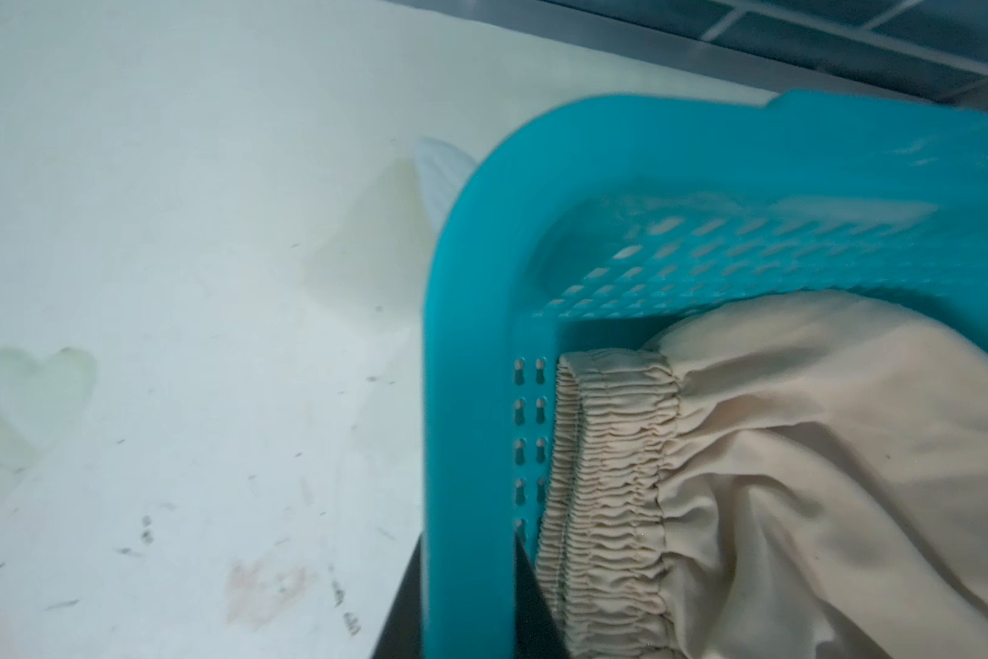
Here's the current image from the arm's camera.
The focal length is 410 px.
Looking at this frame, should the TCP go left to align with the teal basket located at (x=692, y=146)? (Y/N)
N
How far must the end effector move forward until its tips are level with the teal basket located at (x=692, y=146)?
1.5cm
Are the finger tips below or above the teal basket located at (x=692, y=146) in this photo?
below
